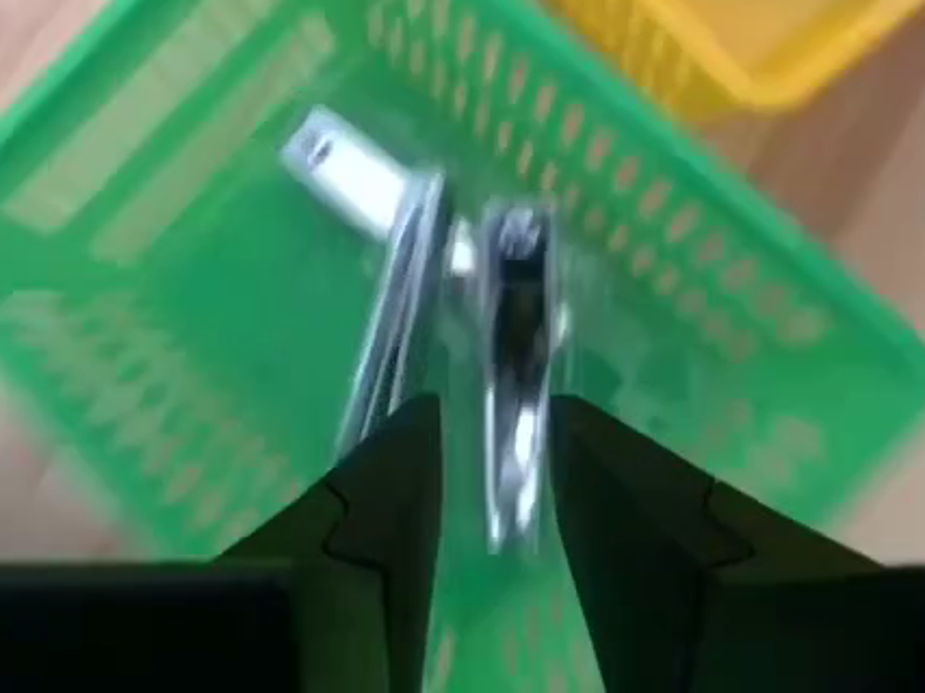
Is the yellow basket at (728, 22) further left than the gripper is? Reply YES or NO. NO
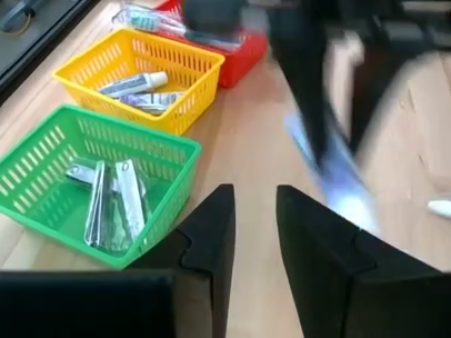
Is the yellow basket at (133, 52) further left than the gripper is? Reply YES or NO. YES
